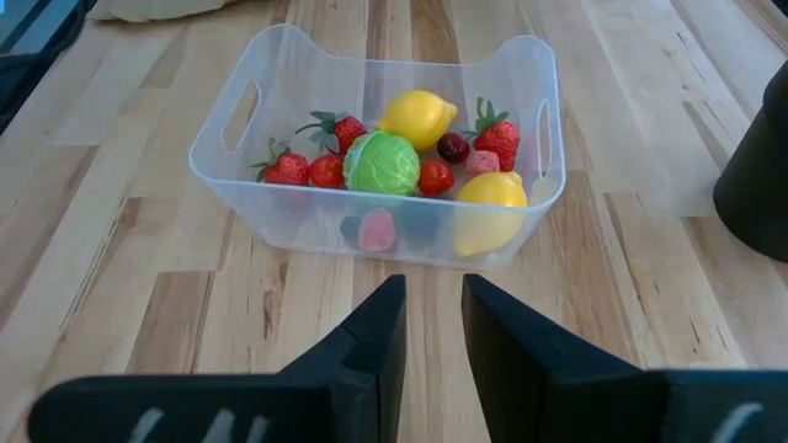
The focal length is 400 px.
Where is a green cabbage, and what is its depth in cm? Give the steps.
Position in the image: (383, 165)
Opposite edges: (344, 158), (420, 166)
Apparent size = √((420 - 344)² + (166 - 158)²) = 76 px
Physical size ≈ 4.9 cm
Distance from the camera = focal length × physical size / apparent size = 400 × 4.9 / 76 = 25.8 cm
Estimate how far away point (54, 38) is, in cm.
41.0
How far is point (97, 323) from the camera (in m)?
0.249
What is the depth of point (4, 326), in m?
0.250
